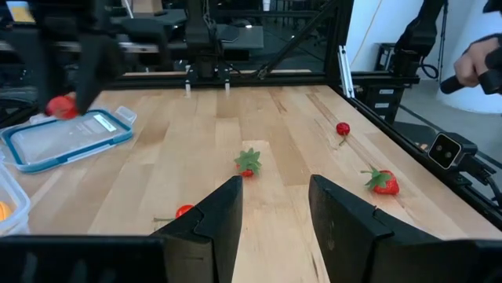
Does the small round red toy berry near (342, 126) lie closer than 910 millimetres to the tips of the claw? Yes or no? yes
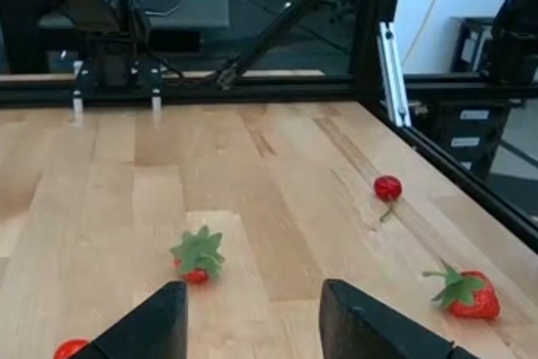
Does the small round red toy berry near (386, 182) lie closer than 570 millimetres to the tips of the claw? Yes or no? yes
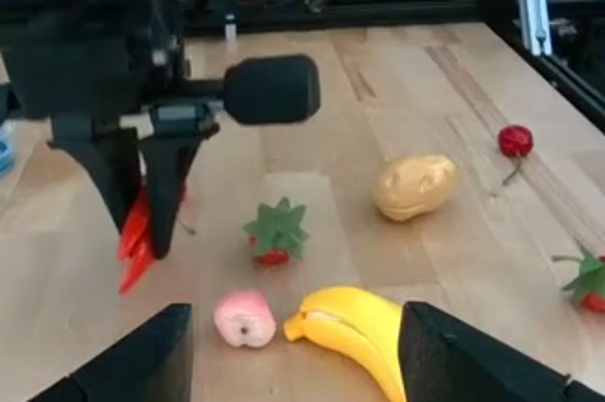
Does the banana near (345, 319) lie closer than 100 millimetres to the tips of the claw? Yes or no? no
